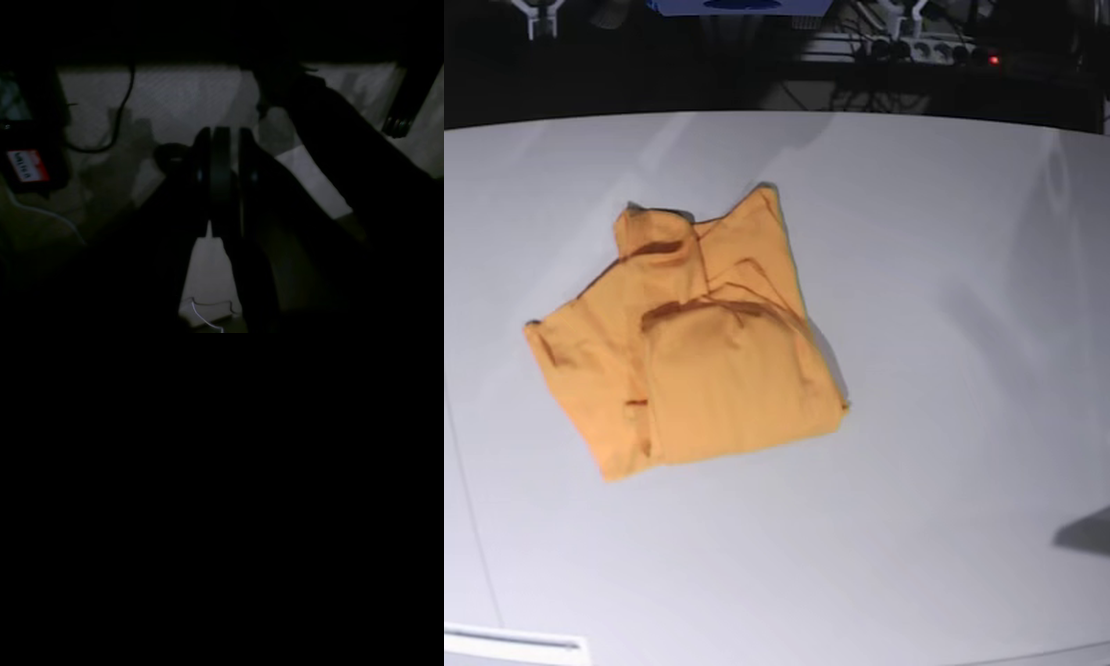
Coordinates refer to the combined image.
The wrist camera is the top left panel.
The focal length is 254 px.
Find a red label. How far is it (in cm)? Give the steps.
Pixel: (27, 167)
Edge pixels: (14, 172), (41, 159)
Size in the image = sqrt((41 - 14)^2 + (172 - 159)^2) = 30 px
True size: about 4.4 cm
Distance = focal length * true size / size in the image = 254 * 4.4 / 30 = 37.3 cm
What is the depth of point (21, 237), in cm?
46.6
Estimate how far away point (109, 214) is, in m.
0.507
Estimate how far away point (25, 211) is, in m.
0.443
